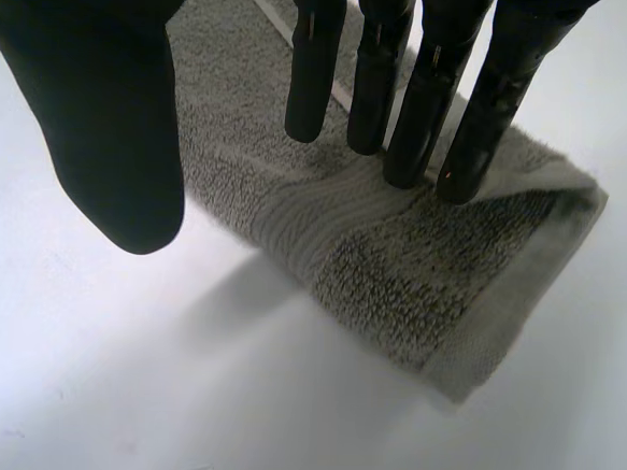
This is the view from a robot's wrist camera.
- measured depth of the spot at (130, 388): 16.9 centimeters
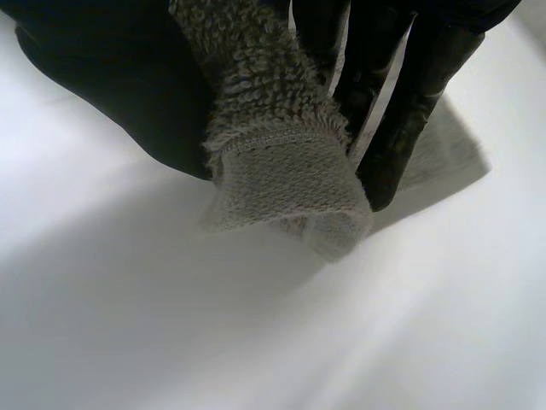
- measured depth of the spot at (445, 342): 21.0 centimeters
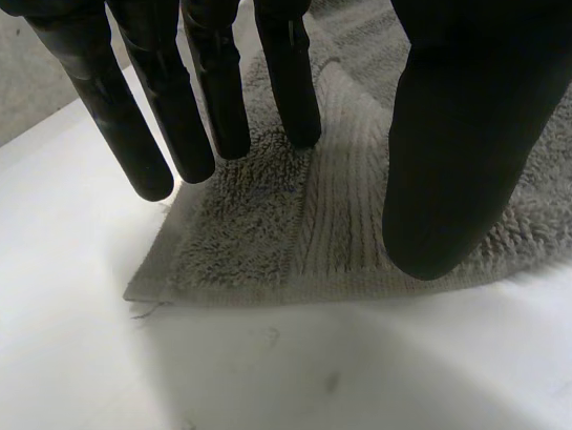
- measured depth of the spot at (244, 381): 11.5 centimeters
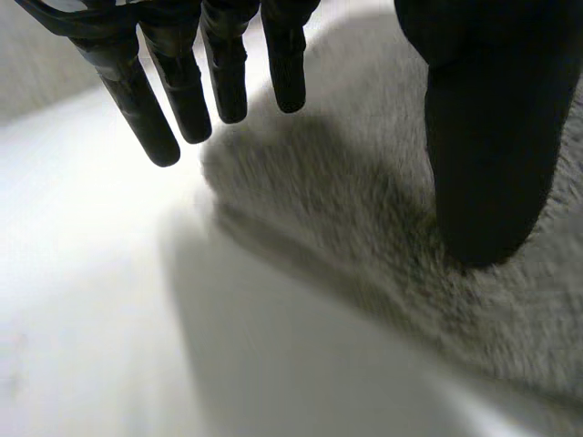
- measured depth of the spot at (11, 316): 19.3 centimeters
